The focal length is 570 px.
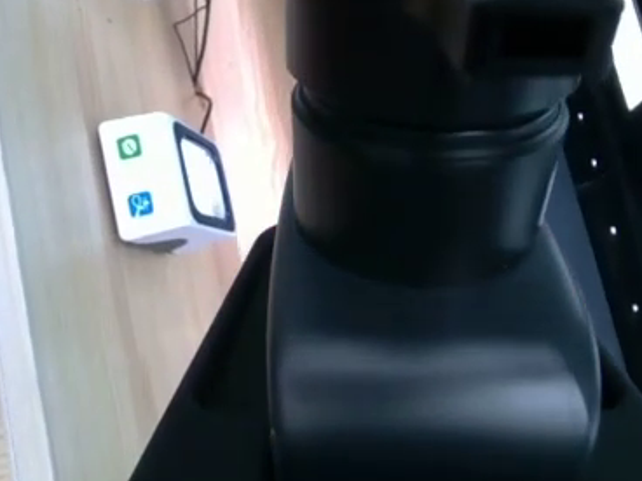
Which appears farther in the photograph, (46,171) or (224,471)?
(46,171)

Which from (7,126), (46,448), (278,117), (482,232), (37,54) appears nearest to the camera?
(482,232)

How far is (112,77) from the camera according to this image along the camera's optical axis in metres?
0.52

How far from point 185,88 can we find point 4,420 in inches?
21.26

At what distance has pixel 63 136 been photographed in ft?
1.35

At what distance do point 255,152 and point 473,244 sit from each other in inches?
31.57

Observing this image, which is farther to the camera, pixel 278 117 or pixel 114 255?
pixel 278 117

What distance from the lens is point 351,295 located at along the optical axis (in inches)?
2.78

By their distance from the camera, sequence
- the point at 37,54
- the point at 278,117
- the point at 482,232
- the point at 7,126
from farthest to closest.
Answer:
the point at 278,117 > the point at 37,54 > the point at 7,126 > the point at 482,232

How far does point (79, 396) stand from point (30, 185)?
13.0cm

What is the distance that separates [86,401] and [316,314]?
12.99 inches

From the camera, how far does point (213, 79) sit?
875mm

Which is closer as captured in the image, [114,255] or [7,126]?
[7,126]

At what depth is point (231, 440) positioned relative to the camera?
0.244 feet

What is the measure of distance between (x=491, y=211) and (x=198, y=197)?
0.42 metres

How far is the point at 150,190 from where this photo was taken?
446mm

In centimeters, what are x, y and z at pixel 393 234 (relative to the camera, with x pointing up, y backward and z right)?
(0.1, -6.8, 0.9)

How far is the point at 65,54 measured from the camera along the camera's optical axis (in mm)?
448

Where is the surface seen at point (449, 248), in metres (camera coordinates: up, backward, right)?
(-0.001, -0.068, 0.015)

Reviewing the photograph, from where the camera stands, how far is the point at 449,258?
6.9 cm

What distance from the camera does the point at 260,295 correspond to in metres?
0.10

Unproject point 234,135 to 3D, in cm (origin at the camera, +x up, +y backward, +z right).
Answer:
(15.3, -85.9, -12.5)

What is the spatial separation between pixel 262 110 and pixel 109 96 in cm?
37.1
